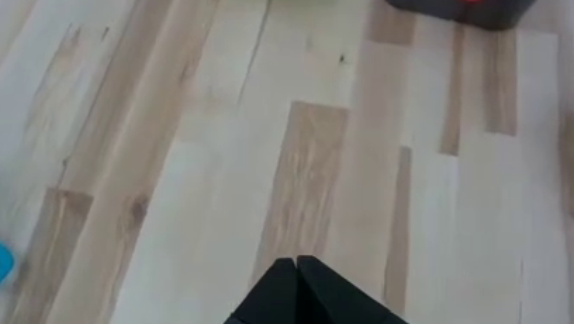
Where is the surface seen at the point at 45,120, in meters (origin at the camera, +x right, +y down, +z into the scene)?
(-0.203, -0.035, 0.370)

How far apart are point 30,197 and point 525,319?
0.366m

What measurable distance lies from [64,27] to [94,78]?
7.0 centimetres

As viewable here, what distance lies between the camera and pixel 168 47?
40.8 cm

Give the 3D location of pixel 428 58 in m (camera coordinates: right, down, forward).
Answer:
(0.119, -0.087, 0.404)

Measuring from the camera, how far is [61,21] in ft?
1.381

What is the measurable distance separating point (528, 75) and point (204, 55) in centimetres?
27.2

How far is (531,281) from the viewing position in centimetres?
31.6

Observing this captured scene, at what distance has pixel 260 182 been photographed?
1.140 feet

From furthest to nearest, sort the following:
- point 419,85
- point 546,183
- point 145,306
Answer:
point 419,85 > point 546,183 > point 145,306

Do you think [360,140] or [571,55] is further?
[571,55]

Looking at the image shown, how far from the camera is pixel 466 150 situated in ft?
1.192

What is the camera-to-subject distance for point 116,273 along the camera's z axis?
31.2 centimetres

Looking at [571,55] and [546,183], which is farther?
[571,55]

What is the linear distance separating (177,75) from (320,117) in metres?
0.128

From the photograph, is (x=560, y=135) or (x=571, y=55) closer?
(x=560, y=135)

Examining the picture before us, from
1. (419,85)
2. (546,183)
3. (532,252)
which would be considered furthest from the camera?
(419,85)

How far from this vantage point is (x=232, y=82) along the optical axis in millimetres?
390

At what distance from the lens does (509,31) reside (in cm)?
41.9

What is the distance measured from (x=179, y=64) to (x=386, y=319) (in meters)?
0.363

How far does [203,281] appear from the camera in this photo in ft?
1.020

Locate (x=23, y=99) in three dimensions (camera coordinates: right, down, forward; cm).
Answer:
(-22.8, -5.4, 38.0)

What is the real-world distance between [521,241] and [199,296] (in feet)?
0.753
